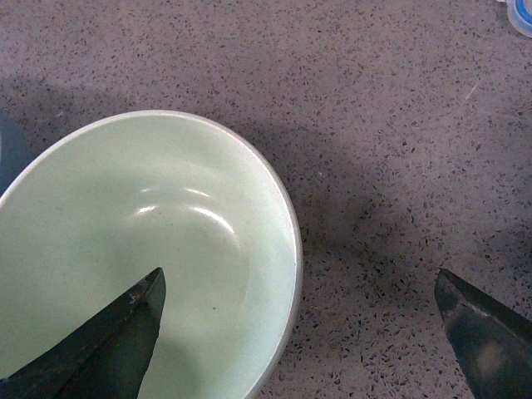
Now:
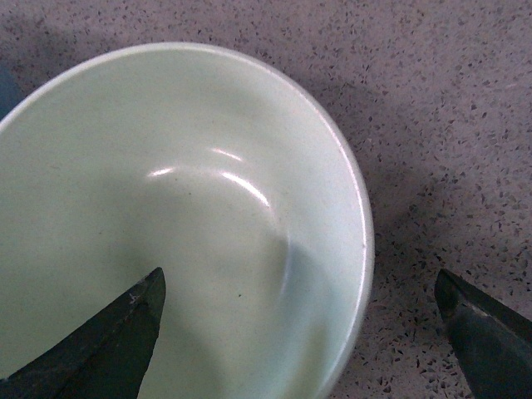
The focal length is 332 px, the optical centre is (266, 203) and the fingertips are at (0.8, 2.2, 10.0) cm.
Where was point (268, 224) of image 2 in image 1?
[235, 248]
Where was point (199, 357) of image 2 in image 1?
[180, 361]
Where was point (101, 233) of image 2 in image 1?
[98, 260]
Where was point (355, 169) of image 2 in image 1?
[289, 203]
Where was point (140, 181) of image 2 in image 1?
[129, 216]
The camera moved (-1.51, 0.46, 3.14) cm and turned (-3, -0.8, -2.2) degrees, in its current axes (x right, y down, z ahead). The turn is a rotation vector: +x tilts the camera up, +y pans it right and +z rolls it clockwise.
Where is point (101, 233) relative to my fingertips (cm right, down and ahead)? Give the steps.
In image 1: (98, 260)
Lens distortion: small
With the camera's turn undone = (98, 260) rotated by (3, 0.8, 2.2) degrees = (103, 236)
Disparity in y = 236 - 233 = 3 px, too small to triangulate
Depth by eye ~ 14.9 cm
Right of the camera = (x - centre x) * depth / focal length = (101 - 266) * 14.9 / 332 = -7.4 cm
Down from the camera = (y - centre y) * depth / focal length = (233 - 203) * 14.9 / 332 = 1.3 cm
Offset = (right, down, depth) - fingertips = (-7.4, 1.3, 14.9) - (0.8, 2.2, 10.0) = (-8.2, -0.9, 4.9) cm
Between the fingers? no
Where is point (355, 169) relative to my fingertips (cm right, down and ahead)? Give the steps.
In image 1: (289, 203)
Lens distortion: small
With the camera's turn undone = (289, 203) rotated by (3, 0.8, 2.2) degrees = (294, 187)
Disparity in x = 294 - 355 = -61 px
Pixels from centre = 294 - 266 = 28 px
Depth = (focal length * move right - pixels from centre * move ahead) / disparity = (332 * (-1.51) - 28 * 3.14) / (-61) = (-501.32 - 87.92) / (-61) = -589.24 / (-61) = 9.7 cm
Right of the camera = (x - centre x) * depth / focal length = (355 - 266) * 9.7 / 332 = 2.6 cm
Down from the camera = (y - centre y) * depth / focal length = (169 - 203) * 9.7 / 332 = -1.0 cm
Offset = (right, down, depth) - fingertips = (2.6, -1.0, 9.7) - (0.8, 2.2, 10.0) = (1.8, -3.2, -0.3) cm
Between the fingers? no
